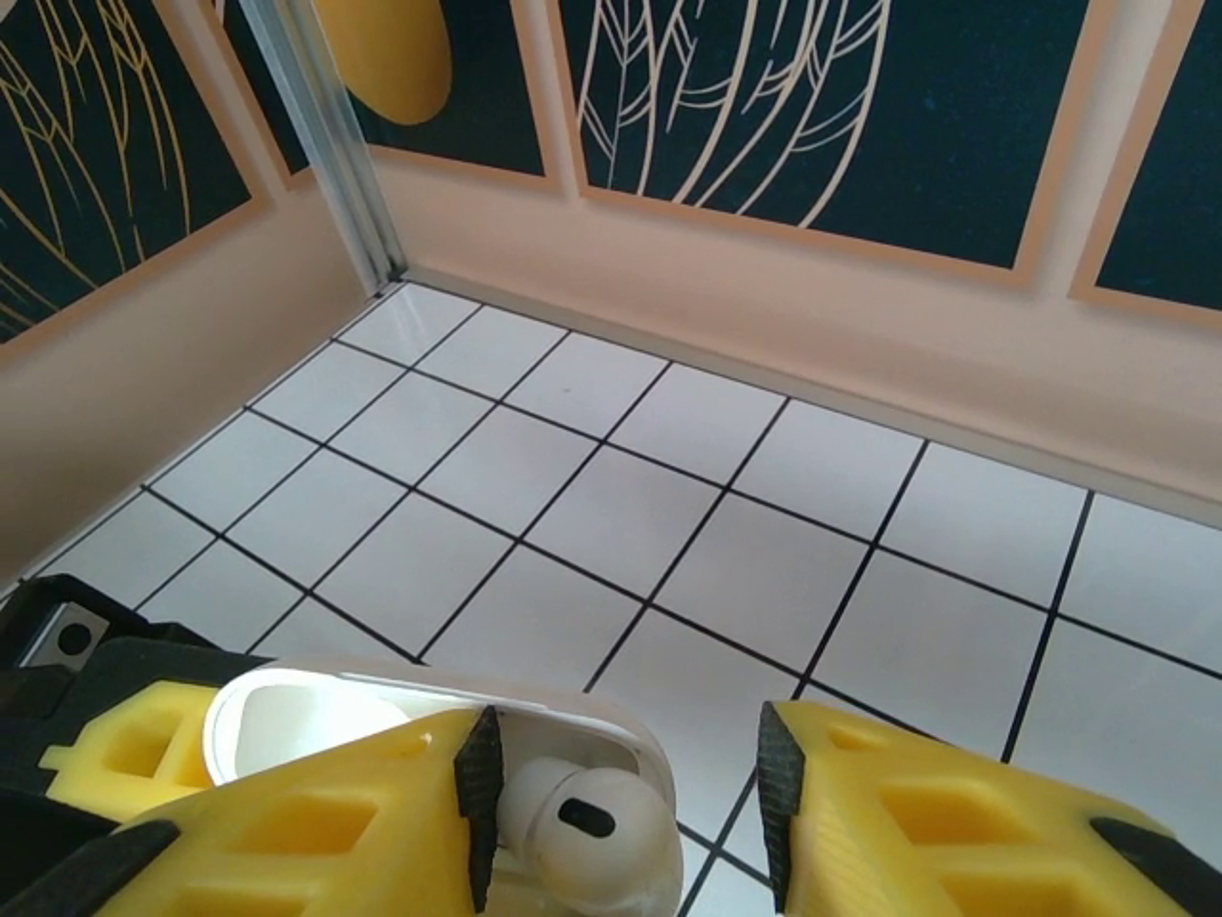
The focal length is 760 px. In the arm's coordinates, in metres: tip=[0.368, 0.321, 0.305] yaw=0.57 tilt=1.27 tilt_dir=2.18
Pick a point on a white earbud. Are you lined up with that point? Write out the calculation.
White earbud: pixel (592, 831)
Spot straight below the gripper: (627, 744)
Gap right in the image ≈ -0.004 m
Gap up in the image ≈ -0.010 m
Image right, in the arm's axes = (cos(yaw), sin(yaw)) = (cos(0.57), sin(0.57)) = (0.842, 0.540)
Image up, in the arm's axes = (-sin(yaw), cos(yaw)) = (-0.540, 0.842)
Move = gap right × image right + gap up × image up = -0.004 × (0.842, 0.540) + (-0.010) × (-0.540, 0.842) = (0.002, -0.011) m
New position = tip + move = (0.368, 0.321) + (0.002, -0.011) = (0.370, 0.310) m
Length of the move = √(0.002² + (-0.011)²) = 0.011 m
Lined up (within 0.02 m)? 0.011 < 0.02, so yes
